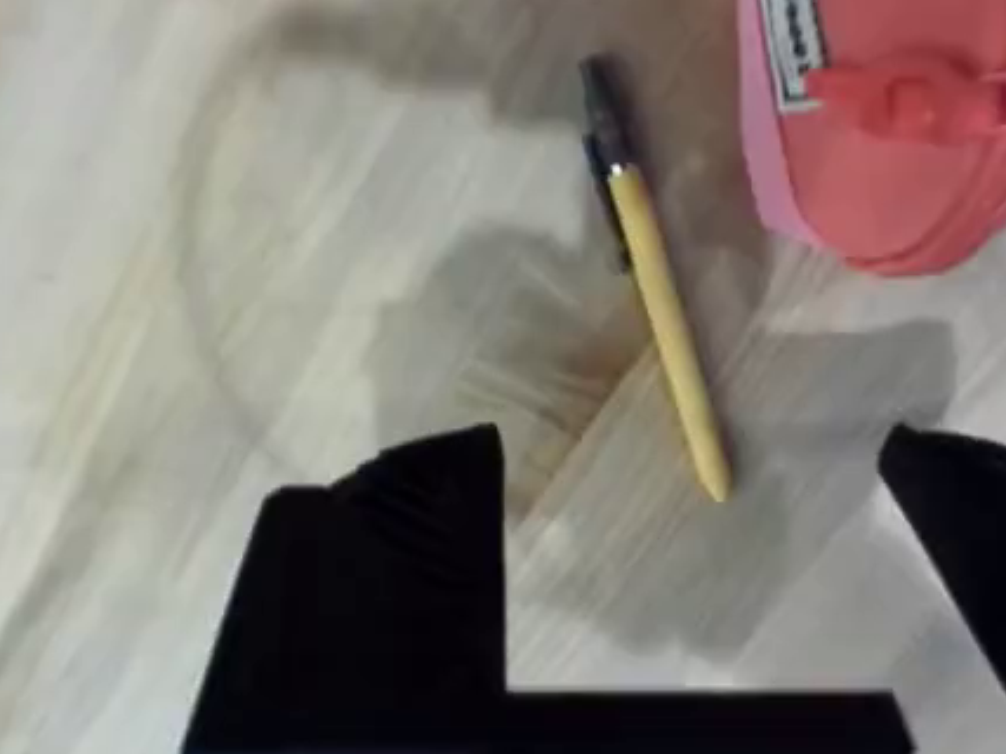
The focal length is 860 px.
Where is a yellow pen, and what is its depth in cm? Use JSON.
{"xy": [660, 321], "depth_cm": 26.7}
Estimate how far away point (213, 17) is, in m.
0.262
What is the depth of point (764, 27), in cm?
22.5
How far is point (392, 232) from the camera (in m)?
0.274
